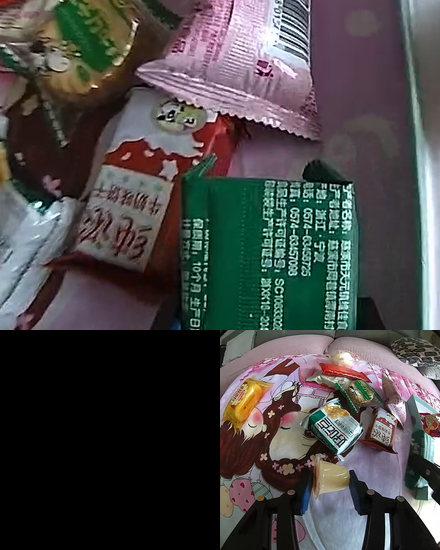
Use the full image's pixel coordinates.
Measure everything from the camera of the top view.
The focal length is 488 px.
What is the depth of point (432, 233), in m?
0.152
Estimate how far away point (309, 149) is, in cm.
17.3
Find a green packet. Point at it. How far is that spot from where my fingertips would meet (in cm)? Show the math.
Where the fingertips would meet: at (266, 315), depth ≈ 12.9 cm
Green packet: at (270, 320), depth ≈ 10.3 cm
Forward = object depth - fingertip depth = 10.3 - 12.9 = -2.6 cm
Right of the fingertips ≈ 0.1 cm
Down from the fingertips ≈ -0.6 cm
Distance = sqrt(forward^2 + right^2 + down^2) = sqrt((-2.6)^2 + 0.1^2 + (-0.6)^2) = 2.7 cm
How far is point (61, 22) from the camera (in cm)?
19.0
